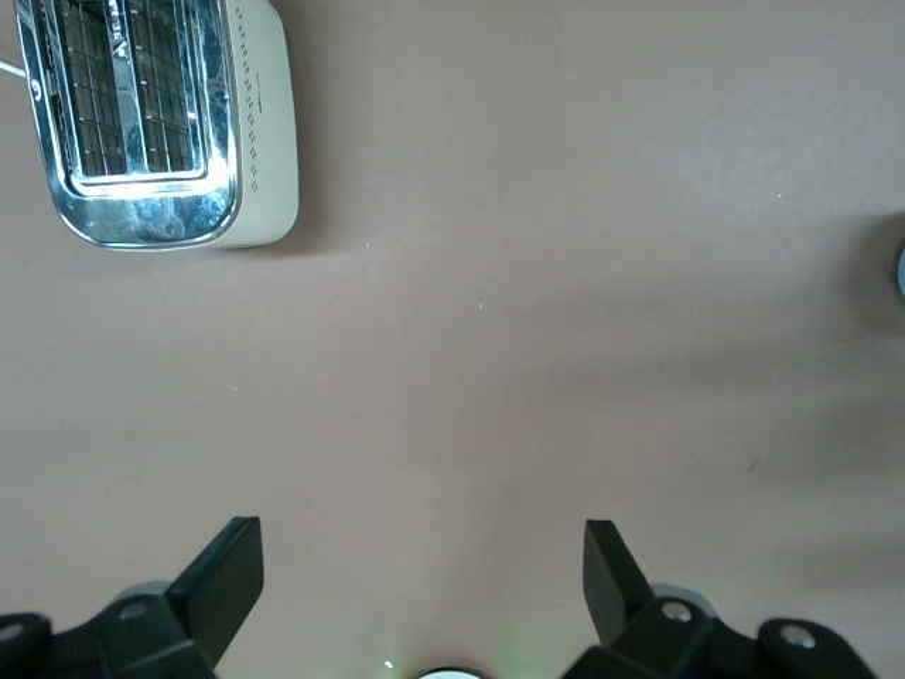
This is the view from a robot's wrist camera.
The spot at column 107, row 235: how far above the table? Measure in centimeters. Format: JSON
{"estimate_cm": 17.5}
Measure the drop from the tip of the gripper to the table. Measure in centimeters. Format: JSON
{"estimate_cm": 46.1}
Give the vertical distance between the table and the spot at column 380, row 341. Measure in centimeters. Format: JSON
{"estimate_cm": 0.0}
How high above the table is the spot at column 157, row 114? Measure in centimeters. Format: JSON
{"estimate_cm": 14.9}
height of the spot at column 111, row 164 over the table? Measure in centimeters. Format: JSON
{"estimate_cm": 15.5}
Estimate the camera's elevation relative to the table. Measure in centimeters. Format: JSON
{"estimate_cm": 61.1}
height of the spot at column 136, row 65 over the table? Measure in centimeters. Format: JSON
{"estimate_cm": 16.5}
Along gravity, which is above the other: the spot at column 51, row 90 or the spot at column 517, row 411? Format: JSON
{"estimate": "spot at column 51, row 90"}
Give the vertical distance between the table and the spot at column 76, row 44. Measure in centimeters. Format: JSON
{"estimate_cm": 15.3}
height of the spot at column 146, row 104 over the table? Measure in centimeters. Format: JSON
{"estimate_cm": 15.8}
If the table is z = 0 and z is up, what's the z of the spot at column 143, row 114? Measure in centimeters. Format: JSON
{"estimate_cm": 16.4}
